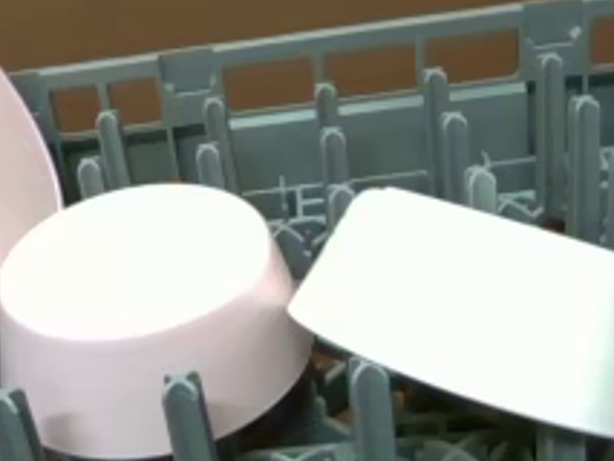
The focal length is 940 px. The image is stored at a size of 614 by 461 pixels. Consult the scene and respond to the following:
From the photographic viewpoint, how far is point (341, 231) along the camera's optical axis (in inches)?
11.98

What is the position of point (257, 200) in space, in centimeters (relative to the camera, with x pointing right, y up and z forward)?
(-2.8, 1.7, 51.2)

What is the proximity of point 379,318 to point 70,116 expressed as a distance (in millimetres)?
327

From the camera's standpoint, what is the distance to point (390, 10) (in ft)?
1.956

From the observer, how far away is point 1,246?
1.236ft

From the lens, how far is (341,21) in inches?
23.53

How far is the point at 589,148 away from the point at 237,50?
18.2 cm

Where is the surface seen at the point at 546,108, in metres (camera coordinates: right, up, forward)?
(0.122, 0.064, 0.498)

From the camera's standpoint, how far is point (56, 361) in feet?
0.976

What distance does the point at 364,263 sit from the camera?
0.284 m

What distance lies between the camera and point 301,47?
0.494m

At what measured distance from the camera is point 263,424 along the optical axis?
35.0cm

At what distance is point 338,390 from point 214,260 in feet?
0.264

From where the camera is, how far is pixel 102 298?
0.306 m

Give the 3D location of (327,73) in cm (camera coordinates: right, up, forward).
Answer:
(1.0, 9.0, 53.3)
